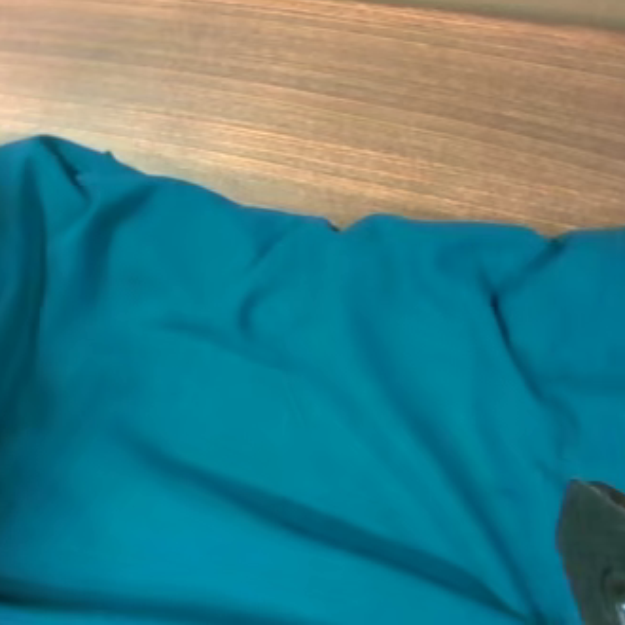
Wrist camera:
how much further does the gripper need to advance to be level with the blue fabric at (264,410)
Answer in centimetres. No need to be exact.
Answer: 26 cm
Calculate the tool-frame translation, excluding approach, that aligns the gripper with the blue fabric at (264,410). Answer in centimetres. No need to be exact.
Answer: left 1 cm and down 17 cm
